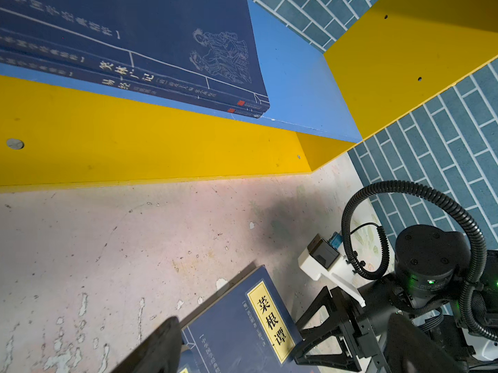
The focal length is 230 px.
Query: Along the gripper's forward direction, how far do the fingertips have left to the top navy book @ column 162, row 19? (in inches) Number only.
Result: 4.8
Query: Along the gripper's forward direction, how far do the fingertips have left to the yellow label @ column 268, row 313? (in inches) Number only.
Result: 5.8
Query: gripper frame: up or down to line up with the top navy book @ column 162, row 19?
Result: up
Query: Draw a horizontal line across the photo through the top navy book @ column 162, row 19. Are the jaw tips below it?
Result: yes
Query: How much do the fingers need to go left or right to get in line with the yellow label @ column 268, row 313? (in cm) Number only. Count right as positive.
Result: -1.8
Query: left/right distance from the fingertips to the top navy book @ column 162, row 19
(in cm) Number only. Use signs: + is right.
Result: -7.7
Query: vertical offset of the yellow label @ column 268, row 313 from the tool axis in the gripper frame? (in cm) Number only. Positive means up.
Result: -18.7
